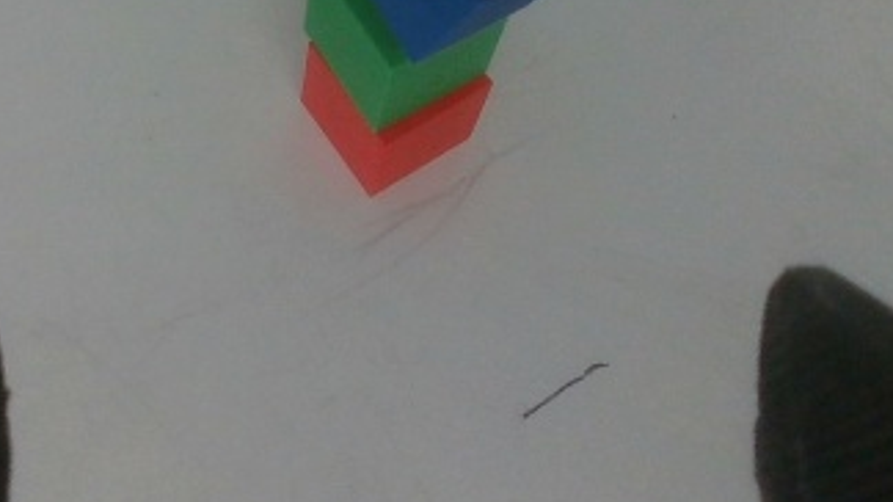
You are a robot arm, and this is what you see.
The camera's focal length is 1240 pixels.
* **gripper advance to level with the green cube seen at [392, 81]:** 28.0 centimetres
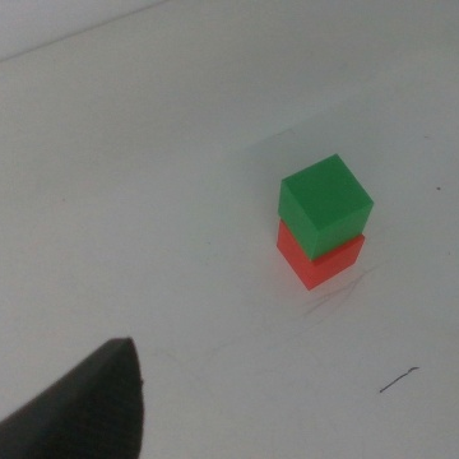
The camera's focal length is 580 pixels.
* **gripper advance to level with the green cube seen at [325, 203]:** 28.7 centimetres
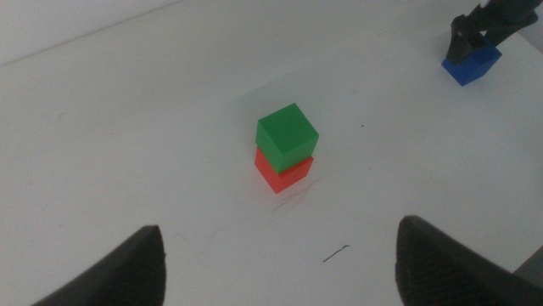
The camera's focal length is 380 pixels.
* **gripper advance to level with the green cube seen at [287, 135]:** 28.7 centimetres
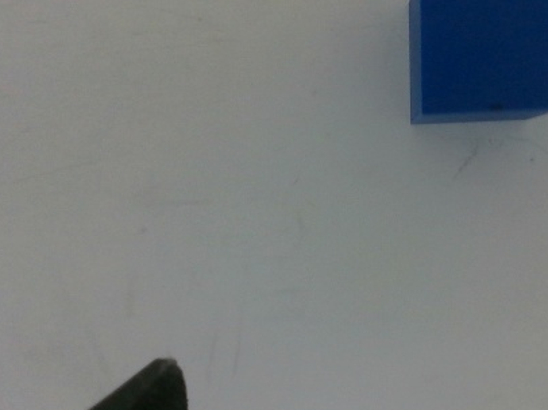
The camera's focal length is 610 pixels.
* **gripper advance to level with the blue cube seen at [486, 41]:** 12.0 centimetres
